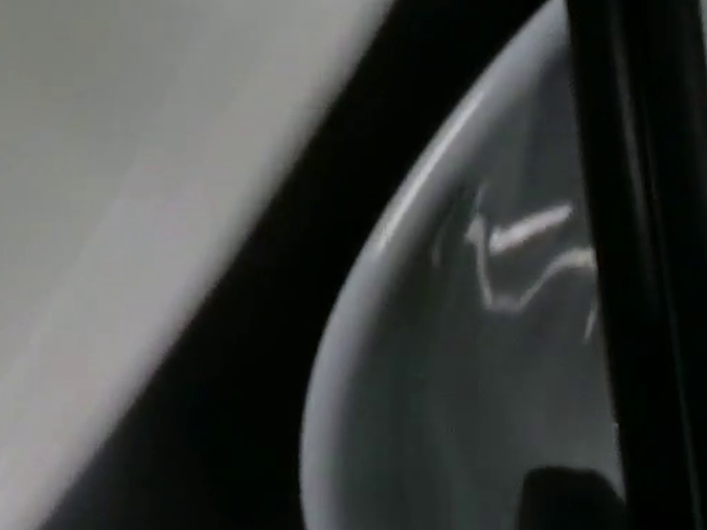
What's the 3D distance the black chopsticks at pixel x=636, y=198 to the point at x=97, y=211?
roughly 6.5 cm
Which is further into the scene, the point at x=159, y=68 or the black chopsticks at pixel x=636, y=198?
the point at x=159, y=68
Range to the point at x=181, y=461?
roughly 15.0 cm
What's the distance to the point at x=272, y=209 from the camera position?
roughly 14.2 cm
